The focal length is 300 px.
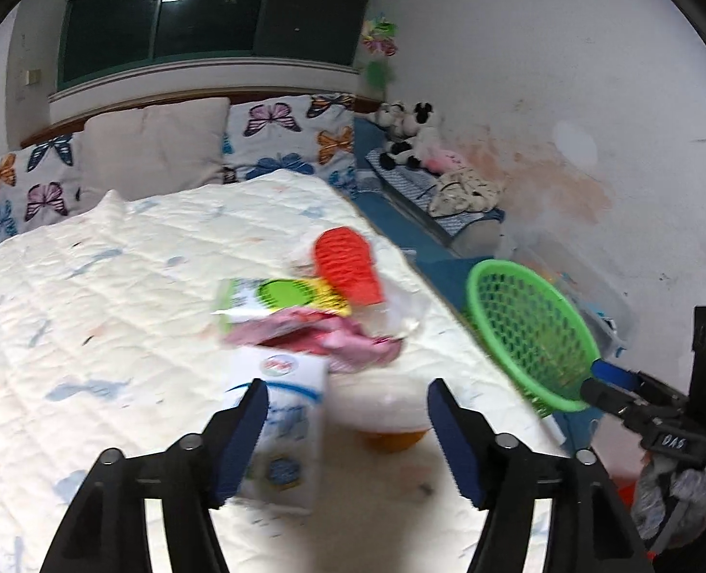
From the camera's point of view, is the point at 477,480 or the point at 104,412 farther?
the point at 104,412

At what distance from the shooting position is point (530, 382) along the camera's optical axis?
26.8cm

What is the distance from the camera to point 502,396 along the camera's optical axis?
250 millimetres

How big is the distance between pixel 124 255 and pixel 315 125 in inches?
38.47

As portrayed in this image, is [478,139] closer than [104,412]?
No

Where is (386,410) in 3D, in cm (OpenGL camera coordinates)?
(2.7, -9.9, -22.3)

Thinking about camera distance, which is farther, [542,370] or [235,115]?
[235,115]

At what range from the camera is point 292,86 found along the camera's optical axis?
1.57 m

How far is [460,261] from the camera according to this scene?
1.04m

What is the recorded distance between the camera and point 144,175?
792 mm

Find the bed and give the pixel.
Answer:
[81,317]

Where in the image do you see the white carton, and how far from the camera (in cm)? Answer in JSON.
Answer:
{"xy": [284, 433], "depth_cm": 15.4}

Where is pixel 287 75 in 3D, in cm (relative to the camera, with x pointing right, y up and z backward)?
(-40.1, 135.1, -150.9)

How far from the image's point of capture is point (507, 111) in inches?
36.00

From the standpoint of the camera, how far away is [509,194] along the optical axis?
1021mm

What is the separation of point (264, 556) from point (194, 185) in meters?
1.08

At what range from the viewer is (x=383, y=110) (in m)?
1.25

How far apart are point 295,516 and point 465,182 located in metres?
1.14

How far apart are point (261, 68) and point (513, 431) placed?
202.7cm
